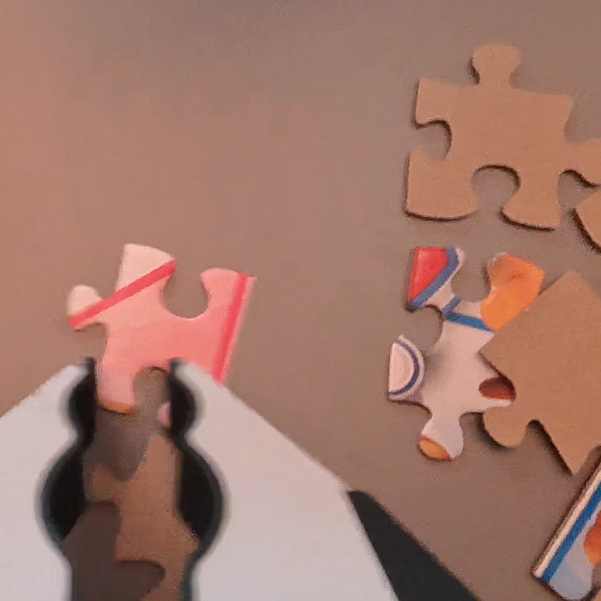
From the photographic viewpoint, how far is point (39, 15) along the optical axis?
16.1 cm

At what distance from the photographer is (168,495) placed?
14.6 centimetres

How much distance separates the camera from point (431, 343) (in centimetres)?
17.2

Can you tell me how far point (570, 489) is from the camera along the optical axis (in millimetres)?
174

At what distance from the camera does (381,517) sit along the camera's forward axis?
9.1 centimetres

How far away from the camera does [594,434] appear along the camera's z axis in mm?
177

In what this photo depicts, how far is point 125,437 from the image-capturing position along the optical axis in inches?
5.74
